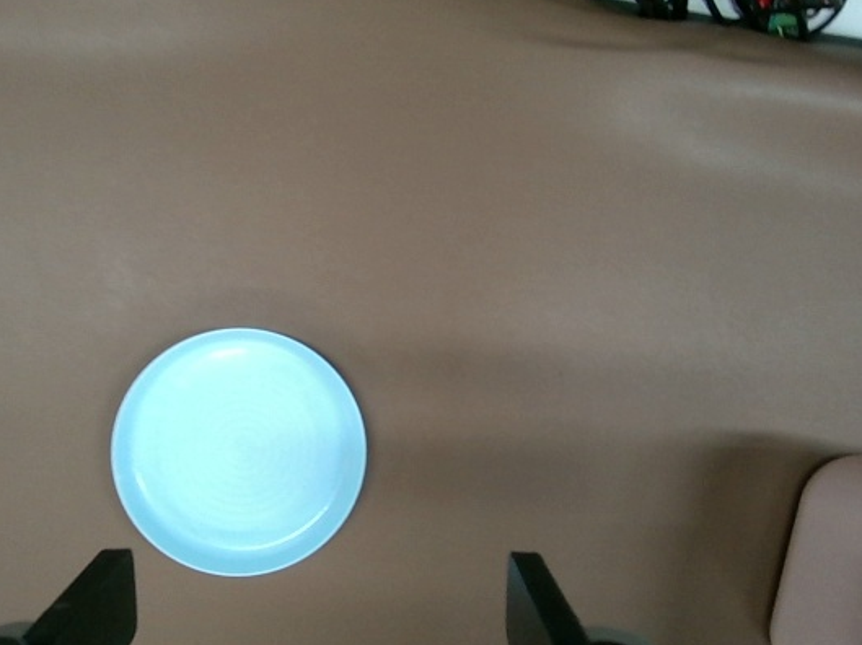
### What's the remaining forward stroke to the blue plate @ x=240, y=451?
0.314 m

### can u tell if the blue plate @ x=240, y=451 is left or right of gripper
Left

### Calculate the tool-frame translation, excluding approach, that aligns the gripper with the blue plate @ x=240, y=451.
Left: 0.082 m; down: 0.044 m

